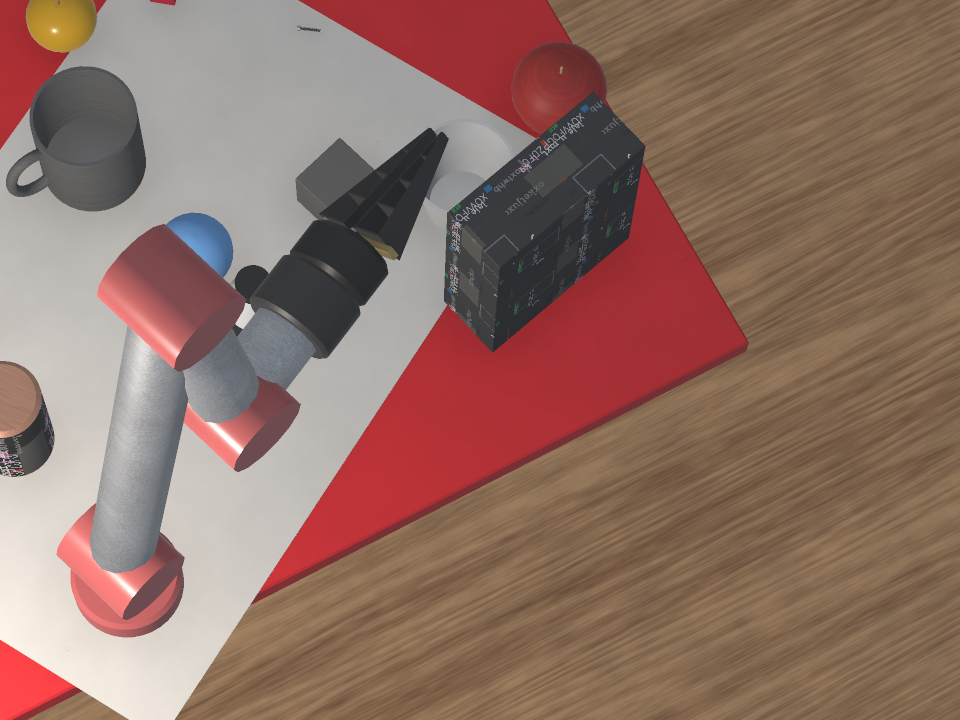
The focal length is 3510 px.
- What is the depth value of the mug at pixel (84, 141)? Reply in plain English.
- The range from the camera to the mug at pixel (84, 141) is 10.1 feet.
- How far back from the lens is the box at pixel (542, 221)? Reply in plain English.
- The picture puts the box at pixel (542, 221) at a depth of 9.3 feet.
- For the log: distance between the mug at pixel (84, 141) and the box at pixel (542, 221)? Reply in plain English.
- The mug at pixel (84, 141) and the box at pixel (542, 221) are 1.5 feet apart.
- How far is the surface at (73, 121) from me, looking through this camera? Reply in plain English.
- In this image, the depth of the surface at (73, 121) is roughly 10.1 feet.
